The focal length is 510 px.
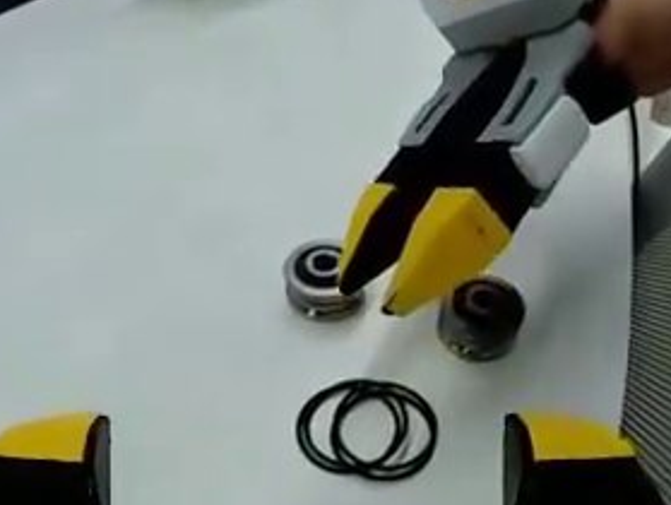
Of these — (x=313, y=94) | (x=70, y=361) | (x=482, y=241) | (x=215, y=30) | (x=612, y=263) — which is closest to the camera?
(x=482, y=241)

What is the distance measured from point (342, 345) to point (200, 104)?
0.976ft

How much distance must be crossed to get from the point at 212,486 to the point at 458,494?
0.325 feet

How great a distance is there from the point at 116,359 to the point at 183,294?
5.3 centimetres

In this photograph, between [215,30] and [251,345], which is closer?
[251,345]

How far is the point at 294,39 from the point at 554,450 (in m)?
0.560

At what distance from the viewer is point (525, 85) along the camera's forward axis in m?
0.179

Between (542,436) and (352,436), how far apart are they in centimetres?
12.5

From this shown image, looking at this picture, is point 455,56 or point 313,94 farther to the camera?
point 313,94

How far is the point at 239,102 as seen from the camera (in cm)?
44.1

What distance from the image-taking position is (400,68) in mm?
484

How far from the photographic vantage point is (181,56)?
54.4 centimetres

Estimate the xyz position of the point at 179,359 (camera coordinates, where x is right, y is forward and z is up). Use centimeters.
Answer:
(-7.6, 24.0, -5.4)

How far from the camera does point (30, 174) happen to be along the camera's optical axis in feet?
1.210

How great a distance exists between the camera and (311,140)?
386 millimetres

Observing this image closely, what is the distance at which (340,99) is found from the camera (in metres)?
0.437

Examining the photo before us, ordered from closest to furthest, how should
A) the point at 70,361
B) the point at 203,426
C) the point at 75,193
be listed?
the point at 203,426 < the point at 70,361 < the point at 75,193

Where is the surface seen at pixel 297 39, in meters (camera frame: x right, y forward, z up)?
(-0.045, 0.560, 0.249)

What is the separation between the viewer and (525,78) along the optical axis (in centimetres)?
18.1

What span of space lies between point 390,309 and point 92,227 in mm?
229

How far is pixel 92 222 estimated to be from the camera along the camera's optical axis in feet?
1.051

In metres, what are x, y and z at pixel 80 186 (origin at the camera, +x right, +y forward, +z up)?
(-0.195, 0.353, 0.046)

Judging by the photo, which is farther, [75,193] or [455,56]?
[75,193]
